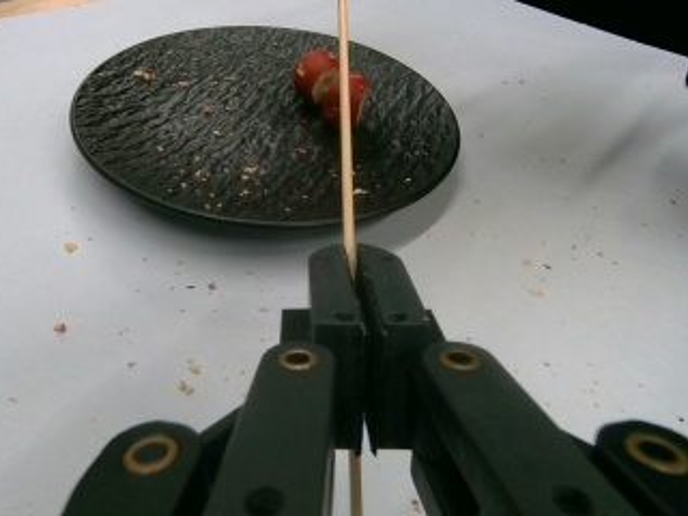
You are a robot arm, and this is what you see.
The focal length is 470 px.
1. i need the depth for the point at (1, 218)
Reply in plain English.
Looks like 19.5 centimeters.
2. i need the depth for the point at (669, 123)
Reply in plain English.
Looks like 35.7 centimeters.
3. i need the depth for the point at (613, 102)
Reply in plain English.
Looks like 37.0 centimeters.
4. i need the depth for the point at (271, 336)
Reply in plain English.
Looks like 17.8 centimeters.
